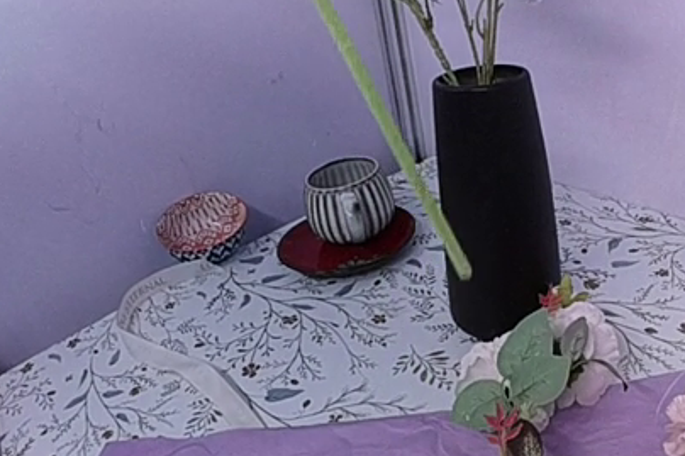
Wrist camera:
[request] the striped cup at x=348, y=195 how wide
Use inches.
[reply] 3.8 inches.
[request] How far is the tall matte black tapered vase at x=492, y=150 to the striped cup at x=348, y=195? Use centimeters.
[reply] 23.3 centimeters.
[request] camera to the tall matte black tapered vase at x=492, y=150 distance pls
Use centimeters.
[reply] 38.8 centimeters.
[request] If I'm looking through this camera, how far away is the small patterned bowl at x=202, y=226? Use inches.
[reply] 27.1 inches.
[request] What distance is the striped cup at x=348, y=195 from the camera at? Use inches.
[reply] 23.3 inches.
